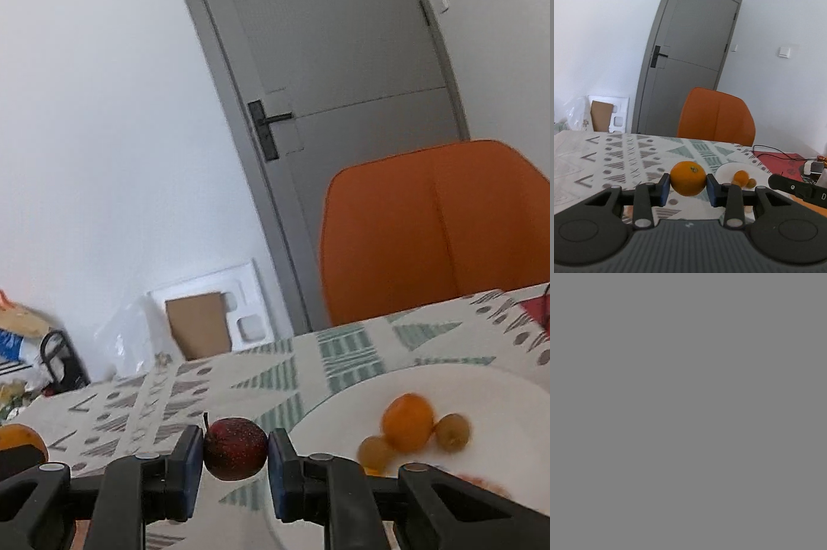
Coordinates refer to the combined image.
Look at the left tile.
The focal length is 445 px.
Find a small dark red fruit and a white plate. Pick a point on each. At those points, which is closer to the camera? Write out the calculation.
Small dark red fruit: at (235, 448), depth ≈ 12.4 cm
White plate: at (516, 407), depth ≈ 26.2 cm
Compare the depths: 12.4 < 26.2
Closer: small dark red fruit
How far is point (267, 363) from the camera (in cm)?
50.0
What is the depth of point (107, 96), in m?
1.50
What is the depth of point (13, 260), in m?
1.82
